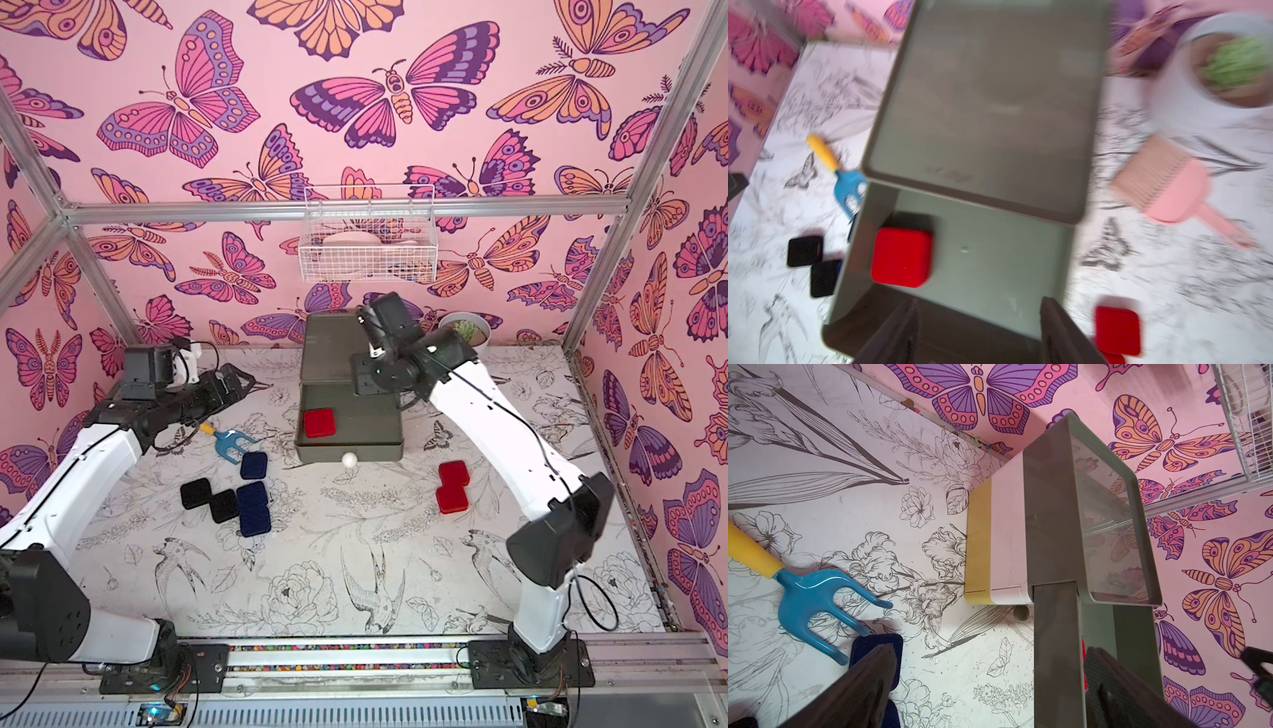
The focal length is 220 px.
Is the pink brush seen at <1170, 190> left or right of the gripper, and by how much?
Options: 30.0 centimetres left | 30.0 centimetres right
-> 30.0 centimetres right
Is the pink brush seen at <1170, 190> still farther away than 40 centimetres along the line the tool tip is pointing?
Options: No | Yes
-> No
